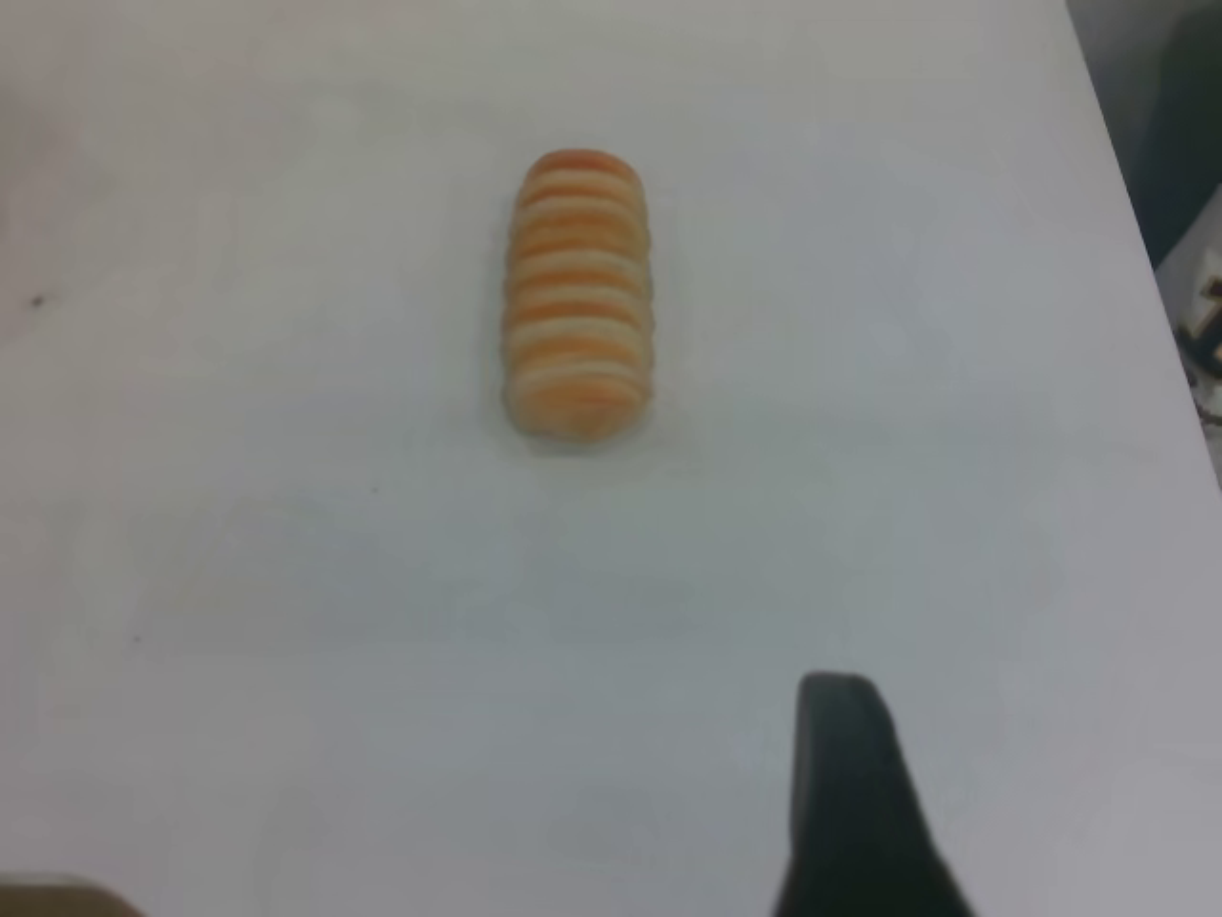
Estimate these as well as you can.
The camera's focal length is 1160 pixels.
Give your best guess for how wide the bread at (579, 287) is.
61 mm

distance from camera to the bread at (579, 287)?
475 mm

